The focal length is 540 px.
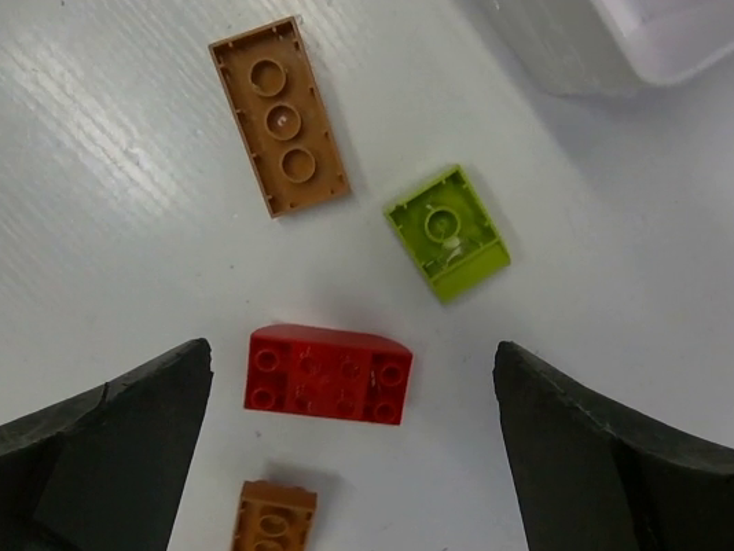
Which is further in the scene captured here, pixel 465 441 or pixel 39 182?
pixel 465 441

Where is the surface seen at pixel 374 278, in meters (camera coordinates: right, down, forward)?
(0.003, 0.001, 0.222)

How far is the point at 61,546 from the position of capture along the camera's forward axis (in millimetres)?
79

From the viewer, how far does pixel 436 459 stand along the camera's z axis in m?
0.243

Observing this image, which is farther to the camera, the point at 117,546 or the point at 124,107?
the point at 124,107

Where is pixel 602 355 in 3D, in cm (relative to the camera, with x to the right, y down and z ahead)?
(10.3, 3.5, 23.4)

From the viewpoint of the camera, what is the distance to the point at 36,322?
0.219 meters

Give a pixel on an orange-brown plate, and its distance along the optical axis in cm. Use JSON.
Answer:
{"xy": [281, 116], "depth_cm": 19.8}

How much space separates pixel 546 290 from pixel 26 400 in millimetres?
225

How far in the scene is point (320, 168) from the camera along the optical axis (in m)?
0.203

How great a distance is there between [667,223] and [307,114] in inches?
6.01

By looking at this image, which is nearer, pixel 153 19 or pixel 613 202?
pixel 153 19

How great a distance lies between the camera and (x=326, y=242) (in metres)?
0.217

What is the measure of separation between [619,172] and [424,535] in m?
0.184

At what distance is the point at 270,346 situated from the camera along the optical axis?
0.678 feet

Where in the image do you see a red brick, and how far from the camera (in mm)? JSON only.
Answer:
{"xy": [327, 373], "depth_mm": 211}

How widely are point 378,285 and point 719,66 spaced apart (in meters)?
0.158

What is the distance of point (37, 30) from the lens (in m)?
0.194

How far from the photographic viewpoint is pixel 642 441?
0.079m

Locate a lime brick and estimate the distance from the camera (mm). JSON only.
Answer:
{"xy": [448, 231], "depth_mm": 202}
